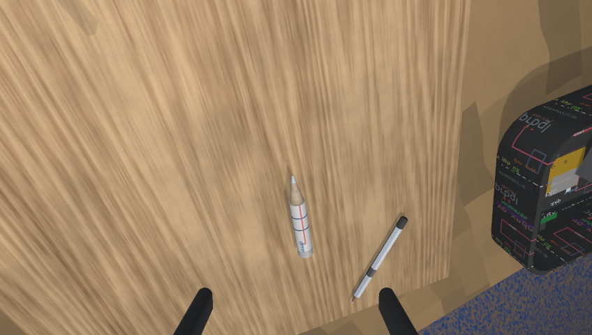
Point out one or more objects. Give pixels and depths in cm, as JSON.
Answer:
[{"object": "marker", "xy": [300, 220], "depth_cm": 28.5}, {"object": "pencil", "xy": [380, 257], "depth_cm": 34.8}]

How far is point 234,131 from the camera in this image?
0.246 m

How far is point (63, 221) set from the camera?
0.243m

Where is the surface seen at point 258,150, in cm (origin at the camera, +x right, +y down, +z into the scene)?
(-2.9, -1.3, 25.8)

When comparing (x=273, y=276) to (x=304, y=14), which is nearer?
(x=304, y=14)

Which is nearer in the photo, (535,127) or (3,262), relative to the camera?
(3,262)

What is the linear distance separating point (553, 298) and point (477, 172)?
97.75 inches

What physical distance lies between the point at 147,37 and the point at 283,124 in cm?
10.7

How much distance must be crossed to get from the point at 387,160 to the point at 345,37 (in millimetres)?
117

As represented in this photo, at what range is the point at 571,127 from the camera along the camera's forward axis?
281 millimetres

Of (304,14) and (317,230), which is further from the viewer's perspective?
(317,230)

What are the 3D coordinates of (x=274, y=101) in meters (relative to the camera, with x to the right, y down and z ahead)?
(-0.016, -0.049, 0.243)

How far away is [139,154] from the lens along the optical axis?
0.235m

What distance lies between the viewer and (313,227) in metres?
0.311

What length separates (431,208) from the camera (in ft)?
1.124

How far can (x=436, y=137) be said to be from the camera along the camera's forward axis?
30.0 centimetres

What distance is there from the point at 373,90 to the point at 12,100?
0.241m

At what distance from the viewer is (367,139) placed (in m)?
0.281
